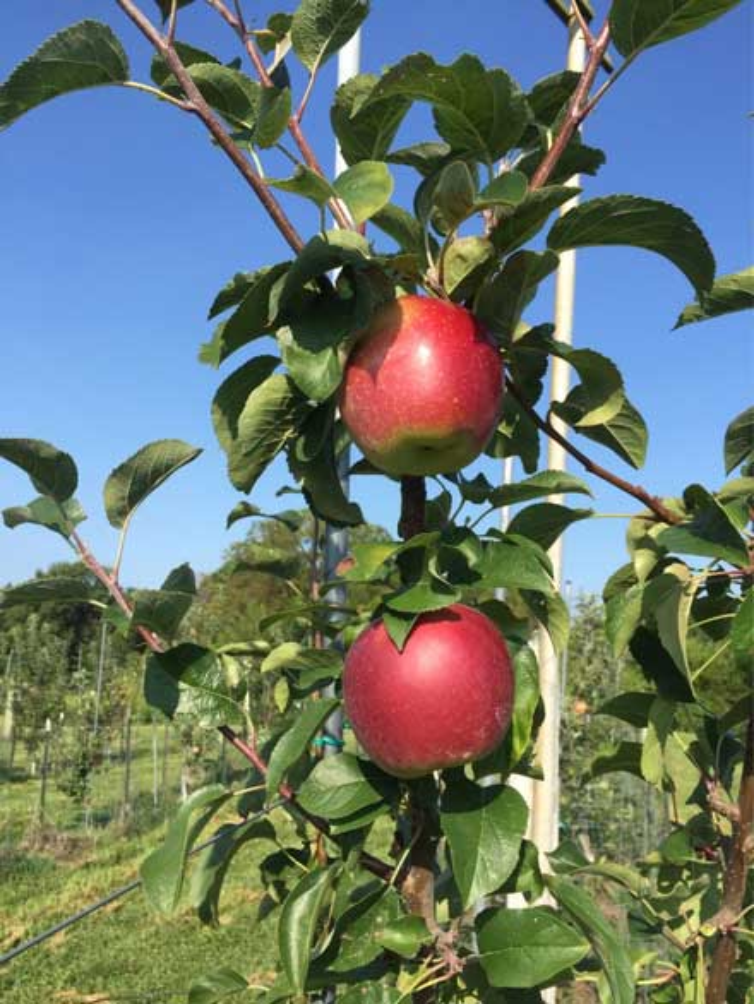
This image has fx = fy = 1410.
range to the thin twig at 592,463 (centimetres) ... 69
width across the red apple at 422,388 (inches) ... 3
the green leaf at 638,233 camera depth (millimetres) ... 628
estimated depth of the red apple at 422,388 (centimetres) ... 63
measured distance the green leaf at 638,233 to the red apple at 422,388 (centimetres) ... 12
